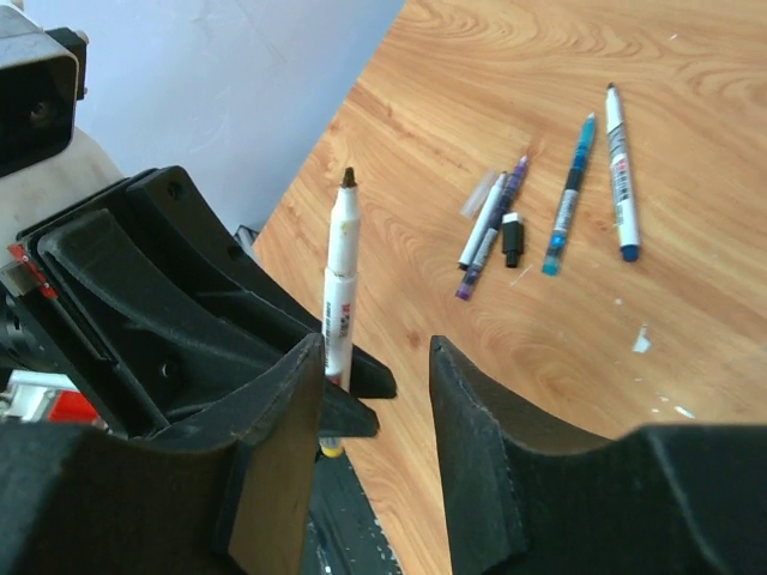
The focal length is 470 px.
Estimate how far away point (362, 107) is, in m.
0.56
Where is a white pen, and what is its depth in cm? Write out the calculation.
Position in the image: (483, 222)
Endpoints: (462, 268), (505, 172)
Size in pixels = √((505 − 462)² + (268 − 172)²) = 105 px
Physical size ≈ 8.3 cm
Depth = focal length × physical size ÷ size in pixels = 470 × 8.3 ÷ 105 = 37.2 cm
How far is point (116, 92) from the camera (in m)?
0.55
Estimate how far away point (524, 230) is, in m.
0.34
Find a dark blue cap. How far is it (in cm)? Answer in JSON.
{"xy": [629, 252], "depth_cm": 27.4}
